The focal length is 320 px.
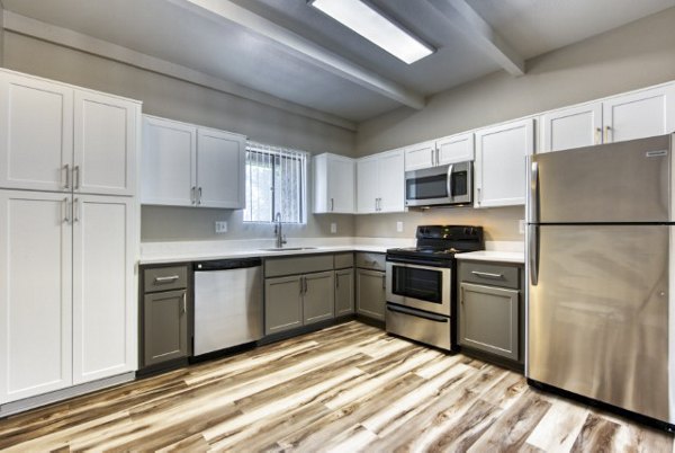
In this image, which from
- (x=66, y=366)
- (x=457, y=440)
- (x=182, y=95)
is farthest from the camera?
(x=182, y=95)

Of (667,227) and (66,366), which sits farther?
(66,366)

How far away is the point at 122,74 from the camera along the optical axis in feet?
9.52

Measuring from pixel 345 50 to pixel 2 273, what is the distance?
9.76 ft

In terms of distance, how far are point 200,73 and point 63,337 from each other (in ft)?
8.61

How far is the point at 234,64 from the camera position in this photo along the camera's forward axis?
10.3 ft

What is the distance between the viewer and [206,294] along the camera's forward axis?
2783 millimetres

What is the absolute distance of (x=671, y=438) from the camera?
1.76m

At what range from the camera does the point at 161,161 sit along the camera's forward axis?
2.88m

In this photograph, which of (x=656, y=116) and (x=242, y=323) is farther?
(x=242, y=323)

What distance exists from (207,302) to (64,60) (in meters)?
2.32

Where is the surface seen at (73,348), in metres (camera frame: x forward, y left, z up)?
(2.19, 1.80, -0.83)

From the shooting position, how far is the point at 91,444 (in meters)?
1.73

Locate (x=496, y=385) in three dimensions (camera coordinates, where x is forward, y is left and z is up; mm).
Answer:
(2379, -1180, -1180)

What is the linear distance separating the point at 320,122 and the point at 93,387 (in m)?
3.73

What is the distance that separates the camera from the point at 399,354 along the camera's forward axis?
297 cm

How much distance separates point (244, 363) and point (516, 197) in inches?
112

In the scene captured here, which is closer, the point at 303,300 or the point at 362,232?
the point at 303,300

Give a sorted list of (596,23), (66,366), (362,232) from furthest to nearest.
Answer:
(362,232), (596,23), (66,366)

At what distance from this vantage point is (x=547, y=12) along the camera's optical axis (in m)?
2.46

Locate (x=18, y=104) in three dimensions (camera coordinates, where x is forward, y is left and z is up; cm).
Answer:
(202, 200, 77)

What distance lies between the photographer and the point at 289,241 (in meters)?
4.10

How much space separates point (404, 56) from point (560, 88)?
1459mm
